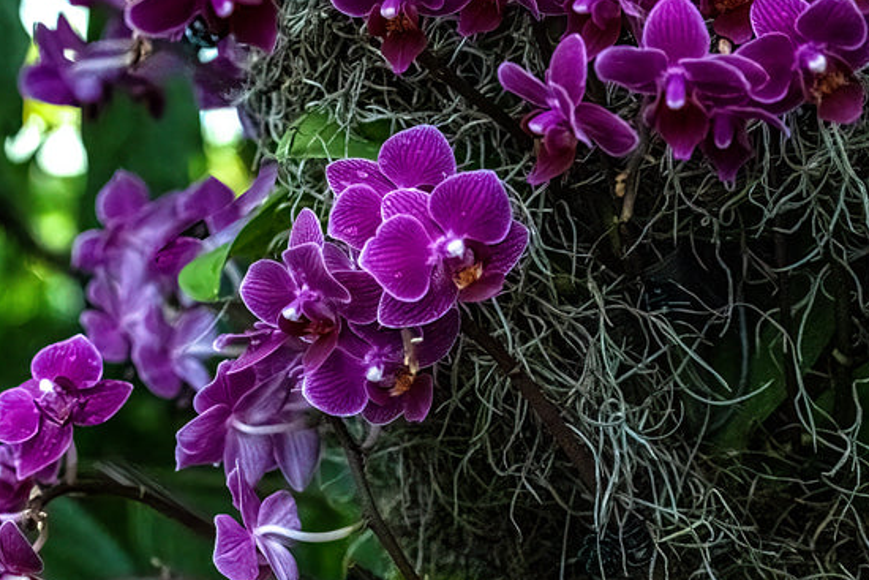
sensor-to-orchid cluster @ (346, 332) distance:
63cm
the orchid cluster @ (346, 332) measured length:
16cm
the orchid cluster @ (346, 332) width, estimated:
7cm
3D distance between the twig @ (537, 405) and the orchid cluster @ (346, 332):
7cm
